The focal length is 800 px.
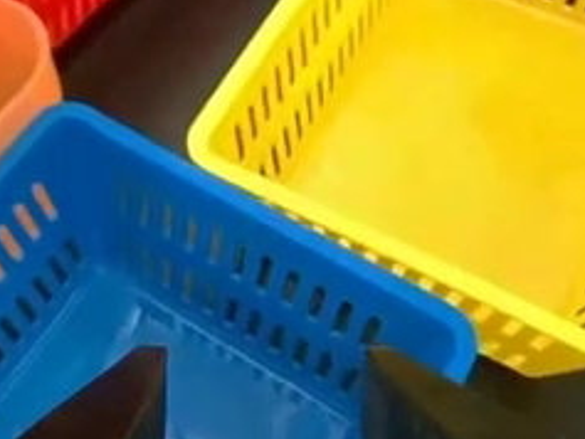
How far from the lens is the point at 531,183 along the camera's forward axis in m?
0.249

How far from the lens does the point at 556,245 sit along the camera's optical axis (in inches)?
9.43

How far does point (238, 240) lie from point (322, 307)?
26 mm

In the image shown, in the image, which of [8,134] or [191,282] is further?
[191,282]

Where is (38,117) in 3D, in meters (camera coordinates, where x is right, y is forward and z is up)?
(-0.061, 0.185, 0.024)

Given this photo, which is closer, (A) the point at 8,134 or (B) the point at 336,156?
(A) the point at 8,134

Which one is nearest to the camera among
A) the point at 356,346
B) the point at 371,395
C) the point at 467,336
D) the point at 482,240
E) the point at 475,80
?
the point at 371,395

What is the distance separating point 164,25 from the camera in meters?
0.277

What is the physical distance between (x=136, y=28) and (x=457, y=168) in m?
0.119

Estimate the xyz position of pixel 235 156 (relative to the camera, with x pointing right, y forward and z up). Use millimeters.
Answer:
(-15, 206, 16)

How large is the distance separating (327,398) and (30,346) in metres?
0.082

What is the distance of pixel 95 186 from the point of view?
20.1 cm

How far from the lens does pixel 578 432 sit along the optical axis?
218 mm

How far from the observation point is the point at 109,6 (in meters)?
0.280

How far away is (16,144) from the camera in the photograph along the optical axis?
18.2 centimetres

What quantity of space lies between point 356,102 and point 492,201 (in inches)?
2.05

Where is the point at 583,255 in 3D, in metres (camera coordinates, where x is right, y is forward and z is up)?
(0.081, 0.237, -0.010)

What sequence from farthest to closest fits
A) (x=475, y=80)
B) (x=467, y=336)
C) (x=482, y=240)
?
(x=475, y=80), (x=482, y=240), (x=467, y=336)

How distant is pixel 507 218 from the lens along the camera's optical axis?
243mm

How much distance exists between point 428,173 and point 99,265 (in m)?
0.102

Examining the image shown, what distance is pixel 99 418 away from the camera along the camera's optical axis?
0.078m

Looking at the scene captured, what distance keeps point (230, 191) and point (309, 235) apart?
20 millimetres

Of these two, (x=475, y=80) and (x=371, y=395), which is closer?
(x=371, y=395)
